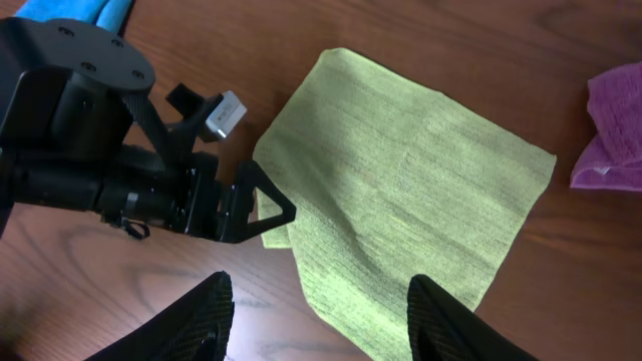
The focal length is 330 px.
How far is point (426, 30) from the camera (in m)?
0.408
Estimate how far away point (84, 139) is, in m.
0.193
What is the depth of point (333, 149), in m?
0.395
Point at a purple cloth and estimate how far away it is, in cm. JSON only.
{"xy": [607, 169], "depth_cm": 33.5}
